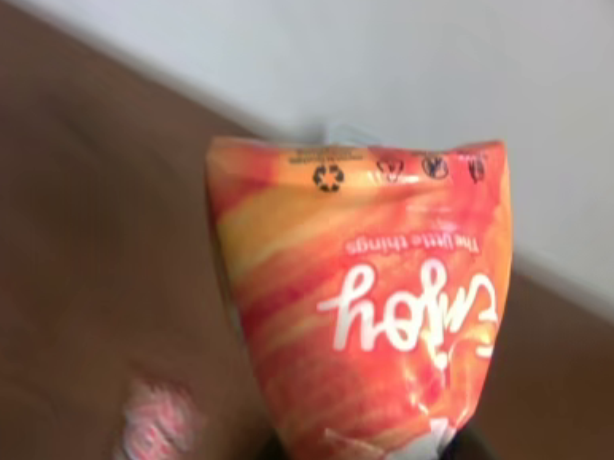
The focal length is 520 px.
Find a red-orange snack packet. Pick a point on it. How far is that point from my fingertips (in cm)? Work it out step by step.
Where the fingertips would meet: at (353, 440), depth ≈ 9.5 cm
Red-orange snack packet: at (363, 231), depth ≈ 7.5 cm
Ahead = object depth - fingertip depth = 7.5 - 9.5 = -2.0 cm
Right of the fingertips ≈ 0.2 cm
Down from the fingertips ≈ -3.7 cm
Total distance = √(ahead² + right² + down²) = √((-2.0)² + 0.2² + (-3.7)²) = 4.2 cm
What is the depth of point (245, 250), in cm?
7.7
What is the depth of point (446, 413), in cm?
7.4
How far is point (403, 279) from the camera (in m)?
0.075
